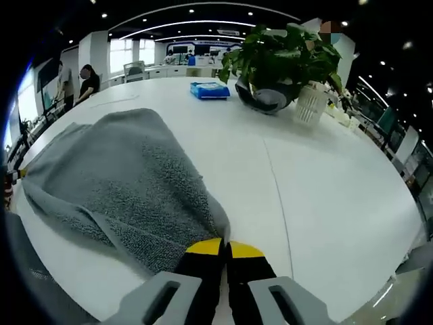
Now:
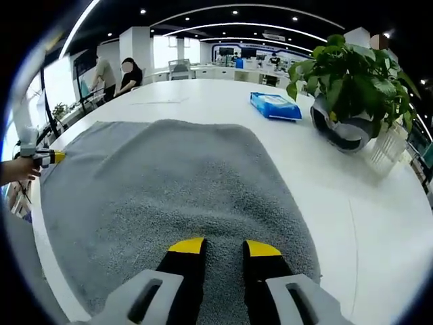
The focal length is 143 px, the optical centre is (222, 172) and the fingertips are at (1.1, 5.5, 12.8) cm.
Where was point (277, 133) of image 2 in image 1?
[209, 110]
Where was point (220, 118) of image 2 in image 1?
[162, 107]
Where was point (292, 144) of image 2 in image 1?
[221, 116]
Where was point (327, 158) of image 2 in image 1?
[253, 122]
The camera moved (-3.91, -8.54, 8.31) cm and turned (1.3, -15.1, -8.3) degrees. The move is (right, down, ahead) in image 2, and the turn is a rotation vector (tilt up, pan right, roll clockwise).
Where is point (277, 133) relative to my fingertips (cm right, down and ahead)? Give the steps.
Match in image 1: (209, 110)
Lens distortion: too large to triangulate
Depth by eye ≈ 27.6 cm
Right of the camera ≈ 11.6 cm
Down from the camera ≈ -8.2 cm
Offset = (right, down, depth) - fingertips = (11.6, -8.2, 27.6) - (1.1, 5.5, 12.8) = (10.5, -13.7, 14.8) cm
Between the fingers? no
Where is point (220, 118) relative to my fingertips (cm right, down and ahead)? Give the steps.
Match in image 1: (162, 107)
Lens distortion: too large to triangulate
Depth by eye ≈ 31.9 cm
Right of the camera ≈ -0.4 cm
Down from the camera ≈ -12.9 cm
Offset = (right, down, depth) - fingertips = (-0.4, -12.9, 31.9) - (1.1, 5.5, 12.8) = (-1.5, -18.4, 19.1) cm
Between the fingers? no
